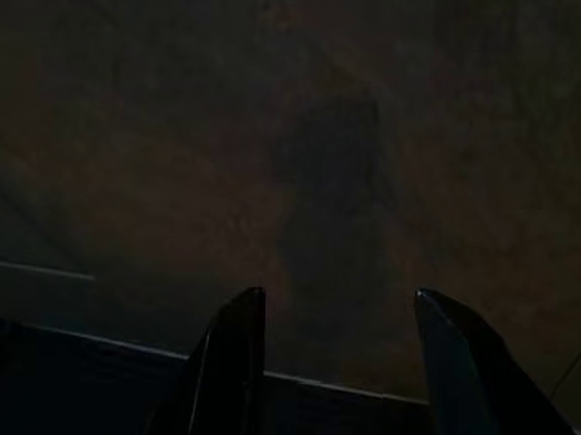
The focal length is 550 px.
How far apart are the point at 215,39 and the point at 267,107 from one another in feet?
0.156

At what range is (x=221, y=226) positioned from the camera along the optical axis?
428 mm

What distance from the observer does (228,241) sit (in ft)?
1.471

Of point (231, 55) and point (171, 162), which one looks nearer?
point (231, 55)

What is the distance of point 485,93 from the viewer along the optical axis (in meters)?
0.249

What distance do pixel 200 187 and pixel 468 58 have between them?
21.2 cm

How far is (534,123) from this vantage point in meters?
0.256

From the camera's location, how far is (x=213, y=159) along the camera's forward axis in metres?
0.350

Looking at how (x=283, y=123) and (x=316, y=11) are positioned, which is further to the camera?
(x=283, y=123)

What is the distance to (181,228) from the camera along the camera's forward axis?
44.8 centimetres

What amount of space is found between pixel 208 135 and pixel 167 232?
15.7 centimetres

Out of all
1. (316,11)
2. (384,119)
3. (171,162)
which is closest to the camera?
(316,11)

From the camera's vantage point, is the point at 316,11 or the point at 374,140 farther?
the point at 374,140

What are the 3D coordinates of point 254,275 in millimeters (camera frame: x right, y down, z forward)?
(-34, 52, 494)

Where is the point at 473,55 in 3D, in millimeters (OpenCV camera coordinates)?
(79, -70, 233)

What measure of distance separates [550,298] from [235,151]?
253 mm

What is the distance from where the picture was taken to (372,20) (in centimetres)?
23.0

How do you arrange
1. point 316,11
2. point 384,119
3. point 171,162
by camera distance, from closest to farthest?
point 316,11
point 384,119
point 171,162

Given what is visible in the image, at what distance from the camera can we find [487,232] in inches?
13.49

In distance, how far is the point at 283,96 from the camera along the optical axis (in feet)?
0.930

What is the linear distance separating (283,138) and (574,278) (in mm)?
221

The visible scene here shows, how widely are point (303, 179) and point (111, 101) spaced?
126 millimetres

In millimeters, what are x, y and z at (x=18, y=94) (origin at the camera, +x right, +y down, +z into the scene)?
(-173, -78, 343)
